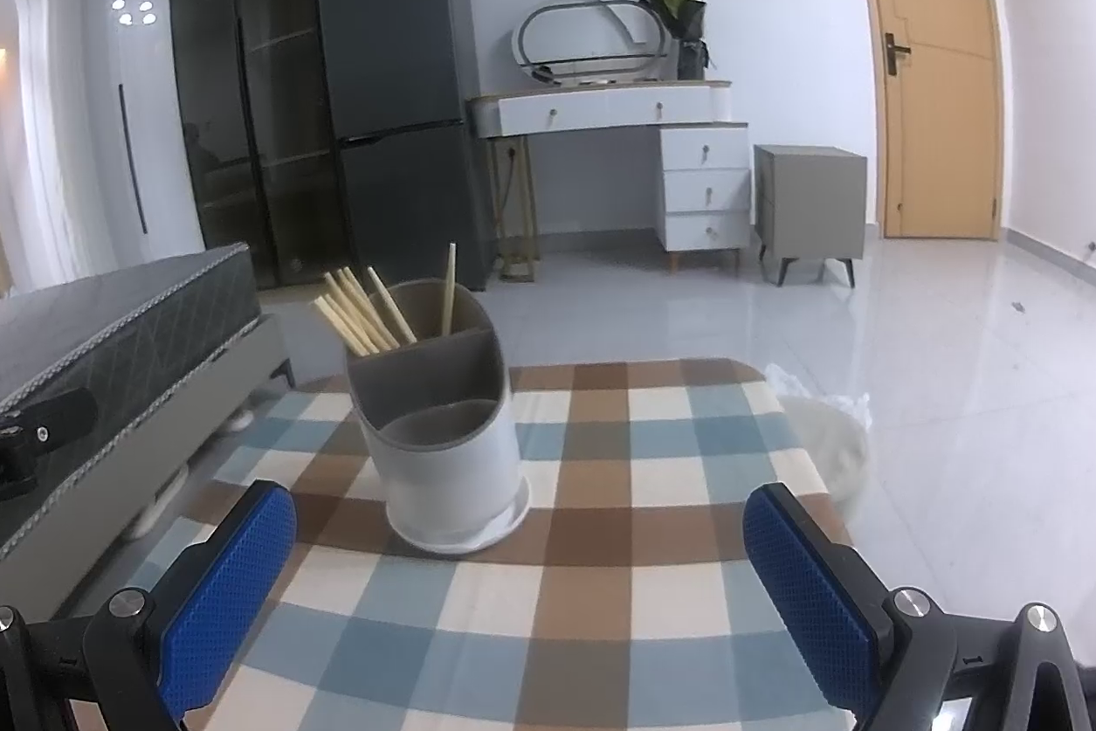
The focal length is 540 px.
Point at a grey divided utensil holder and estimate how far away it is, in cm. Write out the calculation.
Location: (432, 403)
Edges: (408, 282), (463, 553)
Size in the image = sqrt((463 - 408)^2 + (553 - 282)^2) = 277 px
Physical size ≈ 20.5 cm
Distance = focal length * physical size / size in the image = 540 * 20.5 / 277 = 40.0 cm
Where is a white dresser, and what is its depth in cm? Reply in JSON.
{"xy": [705, 162], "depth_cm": 181.0}
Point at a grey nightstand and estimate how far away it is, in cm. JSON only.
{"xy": [811, 189], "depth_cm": 159.3}
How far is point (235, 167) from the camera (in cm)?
200.0
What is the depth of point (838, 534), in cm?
32.7
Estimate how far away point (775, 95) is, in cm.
204.9
